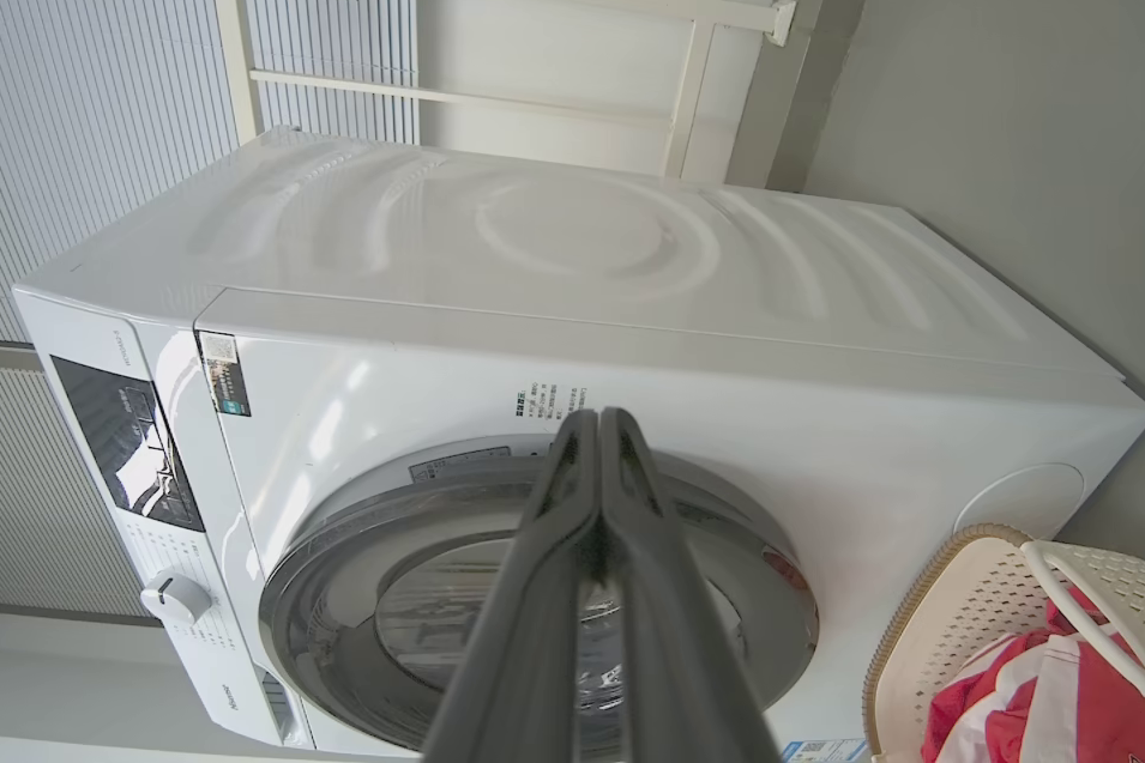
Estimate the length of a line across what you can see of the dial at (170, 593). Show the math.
Physical size ≈ 5.5 cm
Opposite edges: (154, 577), (196, 619)
Apparent size = sqrt((196 - 154)^2 + (619 - 577)^2) = 59 px
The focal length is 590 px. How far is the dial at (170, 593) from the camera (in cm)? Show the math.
Depth = focal length * physical size / apparent size = 590 * 5.5 / 59 = 55.0 cm
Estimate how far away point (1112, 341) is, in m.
0.485
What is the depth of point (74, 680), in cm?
191.1
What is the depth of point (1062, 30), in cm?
55.9
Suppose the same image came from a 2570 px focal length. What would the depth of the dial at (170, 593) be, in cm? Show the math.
Depth = focal length * physical size / apparent size = 2570 * 5.5 / 59 = 239.6 cm
